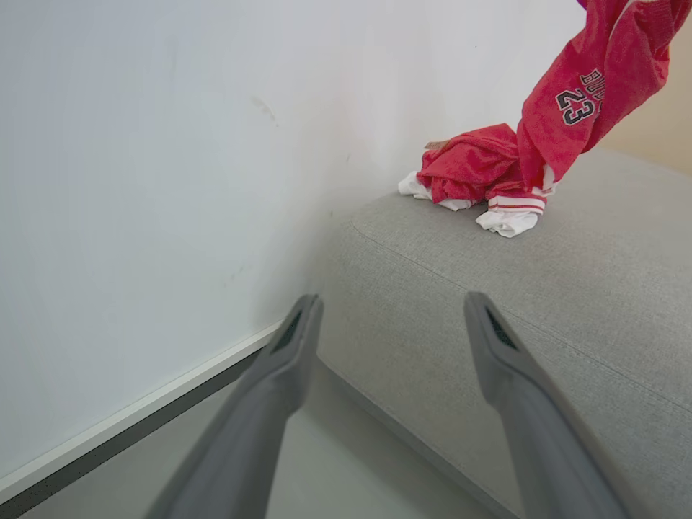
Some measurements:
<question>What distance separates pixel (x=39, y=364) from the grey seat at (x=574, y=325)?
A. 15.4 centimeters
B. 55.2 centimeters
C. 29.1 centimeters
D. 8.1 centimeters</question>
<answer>B</answer>
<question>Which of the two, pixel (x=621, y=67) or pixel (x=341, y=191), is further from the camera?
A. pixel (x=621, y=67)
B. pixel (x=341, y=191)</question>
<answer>B</answer>
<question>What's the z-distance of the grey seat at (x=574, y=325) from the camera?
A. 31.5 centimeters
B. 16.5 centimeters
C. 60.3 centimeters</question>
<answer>A</answer>
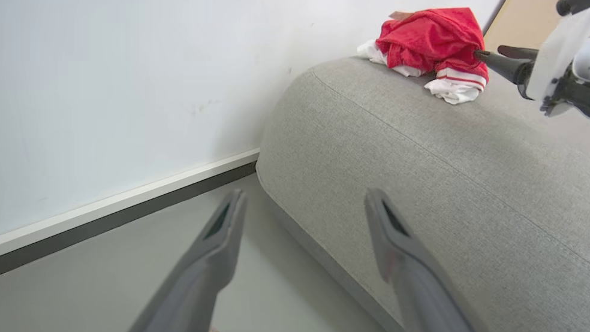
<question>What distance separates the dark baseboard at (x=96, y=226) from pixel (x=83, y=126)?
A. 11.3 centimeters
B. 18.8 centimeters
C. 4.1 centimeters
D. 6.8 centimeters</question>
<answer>B</answer>
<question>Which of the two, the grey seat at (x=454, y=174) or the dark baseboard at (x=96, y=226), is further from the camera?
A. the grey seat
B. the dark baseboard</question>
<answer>B</answer>
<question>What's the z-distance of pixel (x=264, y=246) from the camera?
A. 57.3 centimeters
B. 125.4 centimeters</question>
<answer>A</answer>
